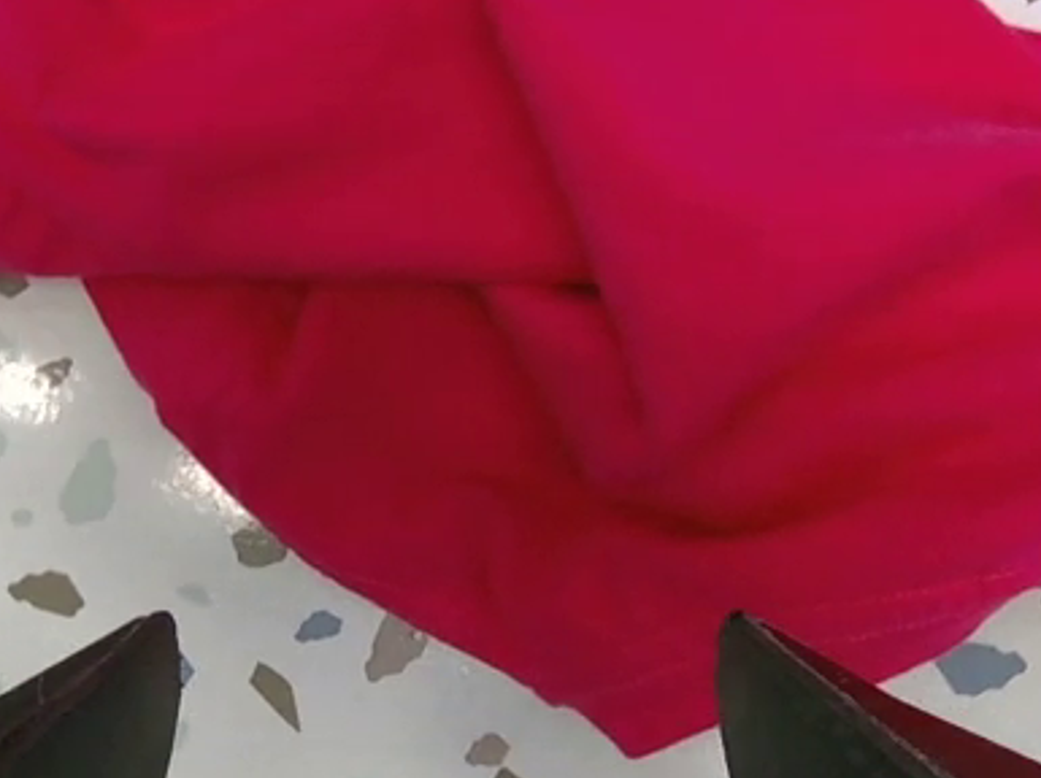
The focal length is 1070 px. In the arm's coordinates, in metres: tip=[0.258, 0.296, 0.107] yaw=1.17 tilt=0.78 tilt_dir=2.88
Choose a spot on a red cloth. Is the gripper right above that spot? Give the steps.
Red cloth: pixel (590, 230)
Going straight down, the gripper lands at: (500, 560)
Gap right in the image ≈ 0.019 m
Gap up in the image ≈ 0.062 m
Image right, in the arm's axes = (cos(yaw), sin(yaw)) = (cos(1.17), sin(1.17)) = (0.390, 0.921)
Image up, in the arm's axes = (-sin(yaw), cos(yaw)) = (-0.921, 0.390)
Move = gap right × image right + gap up × image up = 0.019 × (0.390, 0.921) + 0.062 × (-0.921, 0.390) = (-0.050, 0.042) m
New position = tip + move = (0.258, 0.296) + (-0.050, 0.042) = (0.208, 0.338) m
Distance to move = √((-0.050)² + 0.042²) = 0.065 m
Lined up (within 0.02 m)? 0.065 ≥ 0.02, so no
